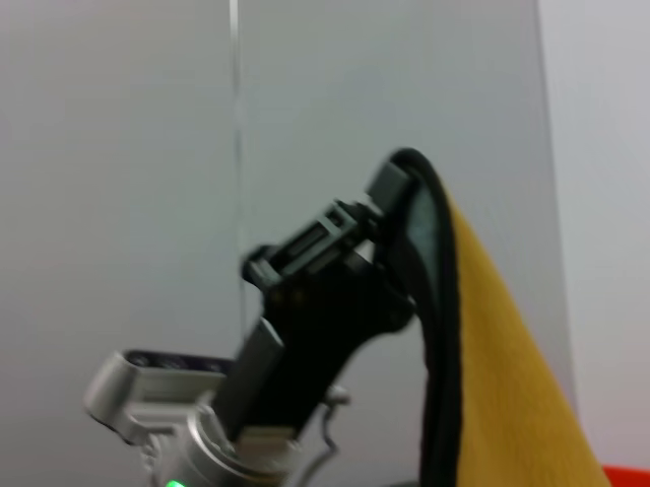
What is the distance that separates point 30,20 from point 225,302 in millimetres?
347

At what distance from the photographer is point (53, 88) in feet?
2.025

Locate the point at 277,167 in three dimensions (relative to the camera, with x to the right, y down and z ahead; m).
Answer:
(-0.059, -0.084, 0.667)

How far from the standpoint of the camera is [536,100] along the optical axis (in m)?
0.792

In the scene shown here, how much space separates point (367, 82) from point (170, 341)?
0.368 metres

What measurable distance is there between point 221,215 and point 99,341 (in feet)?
0.557

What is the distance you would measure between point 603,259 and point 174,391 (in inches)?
22.78

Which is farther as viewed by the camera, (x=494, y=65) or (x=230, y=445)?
(x=494, y=65)

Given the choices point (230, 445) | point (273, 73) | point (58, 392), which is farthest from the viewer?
point (273, 73)

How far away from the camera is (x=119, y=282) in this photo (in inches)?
23.44

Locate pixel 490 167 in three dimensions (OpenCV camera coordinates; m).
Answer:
(0.192, -0.094, 0.748)

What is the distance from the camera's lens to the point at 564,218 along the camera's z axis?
78.8cm

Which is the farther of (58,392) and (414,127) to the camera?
(414,127)

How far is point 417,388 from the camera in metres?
0.660

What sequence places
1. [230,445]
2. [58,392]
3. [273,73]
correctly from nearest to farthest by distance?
[230,445], [58,392], [273,73]

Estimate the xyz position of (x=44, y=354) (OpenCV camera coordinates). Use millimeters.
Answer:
(-261, 99, 563)

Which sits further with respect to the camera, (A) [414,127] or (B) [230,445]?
(A) [414,127]

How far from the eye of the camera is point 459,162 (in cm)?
73.7

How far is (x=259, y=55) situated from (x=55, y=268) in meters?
0.313

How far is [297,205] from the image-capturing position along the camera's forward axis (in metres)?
0.665

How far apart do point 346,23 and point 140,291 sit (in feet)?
1.285

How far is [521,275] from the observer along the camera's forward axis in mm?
730

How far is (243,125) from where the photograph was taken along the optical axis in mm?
666
